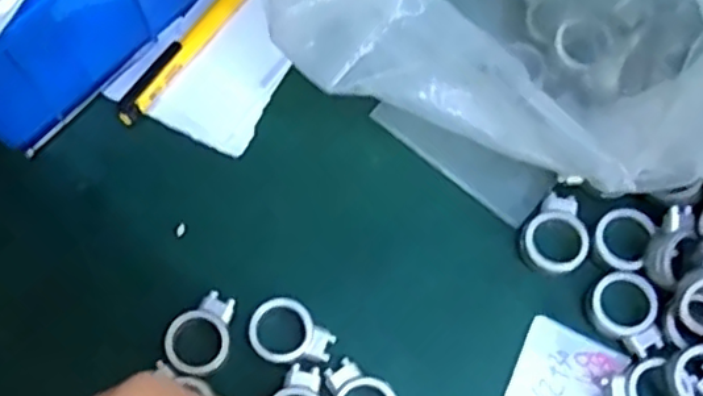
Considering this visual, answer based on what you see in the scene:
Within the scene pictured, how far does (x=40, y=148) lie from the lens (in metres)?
0.329

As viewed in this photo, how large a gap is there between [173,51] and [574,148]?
17.2cm

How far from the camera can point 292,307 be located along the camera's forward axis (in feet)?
0.991

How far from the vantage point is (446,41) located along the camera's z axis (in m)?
0.283

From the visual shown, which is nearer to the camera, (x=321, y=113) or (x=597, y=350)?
(x=597, y=350)

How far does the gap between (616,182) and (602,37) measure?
0.081 meters

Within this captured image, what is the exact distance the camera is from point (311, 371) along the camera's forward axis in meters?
0.296

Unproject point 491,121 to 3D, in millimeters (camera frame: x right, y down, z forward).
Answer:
(52, -28, 291)

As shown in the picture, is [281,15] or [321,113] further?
[321,113]

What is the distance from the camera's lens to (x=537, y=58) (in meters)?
0.338

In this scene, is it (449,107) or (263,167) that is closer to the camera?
(449,107)

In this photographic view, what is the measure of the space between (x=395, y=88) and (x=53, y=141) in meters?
0.156

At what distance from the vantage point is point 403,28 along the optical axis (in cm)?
27.4

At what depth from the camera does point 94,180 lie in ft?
1.079

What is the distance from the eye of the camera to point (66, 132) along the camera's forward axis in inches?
13.19

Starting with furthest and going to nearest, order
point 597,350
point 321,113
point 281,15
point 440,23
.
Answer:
point 321,113
point 597,350
point 440,23
point 281,15

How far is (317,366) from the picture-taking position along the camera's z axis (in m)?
0.297

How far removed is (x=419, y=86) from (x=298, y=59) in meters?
0.047

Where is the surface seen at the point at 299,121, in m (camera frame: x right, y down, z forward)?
(-0.023, -0.033, 0.341)

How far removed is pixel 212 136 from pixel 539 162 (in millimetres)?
138

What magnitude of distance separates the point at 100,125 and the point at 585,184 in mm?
211

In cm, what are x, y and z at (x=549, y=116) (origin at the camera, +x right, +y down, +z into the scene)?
(7.3, -3.0, 29.1)

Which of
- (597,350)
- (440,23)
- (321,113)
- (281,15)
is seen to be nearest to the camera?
(281,15)
